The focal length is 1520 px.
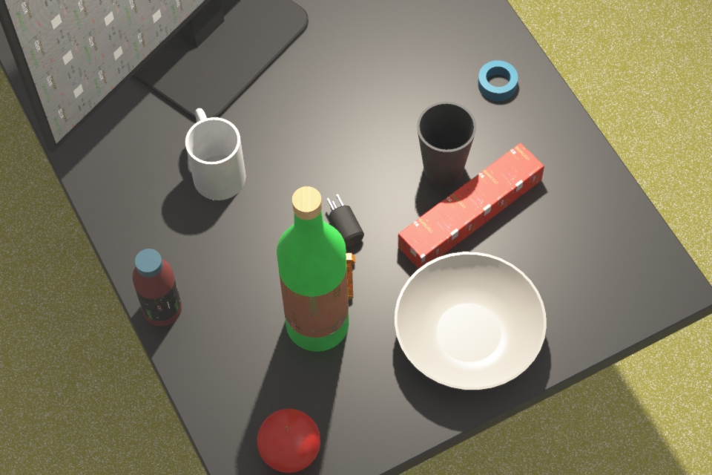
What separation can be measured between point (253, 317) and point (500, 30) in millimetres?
525

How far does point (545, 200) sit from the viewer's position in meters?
1.905

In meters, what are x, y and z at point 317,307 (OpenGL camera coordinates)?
(-0.043, -0.079, -1.707)

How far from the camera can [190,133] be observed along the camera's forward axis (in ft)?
6.100

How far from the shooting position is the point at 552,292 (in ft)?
6.056

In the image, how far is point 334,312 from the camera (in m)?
1.734

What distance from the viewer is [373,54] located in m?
2.013

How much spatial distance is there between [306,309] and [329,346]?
0.111 meters

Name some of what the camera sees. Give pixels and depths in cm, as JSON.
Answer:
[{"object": "bowl", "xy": [470, 320], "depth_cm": 182.5}, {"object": "cup", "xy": [445, 134], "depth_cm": 190.7}]

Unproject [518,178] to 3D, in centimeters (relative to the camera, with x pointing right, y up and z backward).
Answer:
(20.1, 7.3, -187.9)

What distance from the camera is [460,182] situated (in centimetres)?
191.9

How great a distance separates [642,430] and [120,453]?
82.2cm

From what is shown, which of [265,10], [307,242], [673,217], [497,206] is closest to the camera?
[307,242]

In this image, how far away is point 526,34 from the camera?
6.642 ft

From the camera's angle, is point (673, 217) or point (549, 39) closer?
point (673, 217)

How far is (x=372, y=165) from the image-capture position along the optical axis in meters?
1.933

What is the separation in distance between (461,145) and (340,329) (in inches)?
11.52

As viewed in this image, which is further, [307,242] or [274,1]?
[274,1]
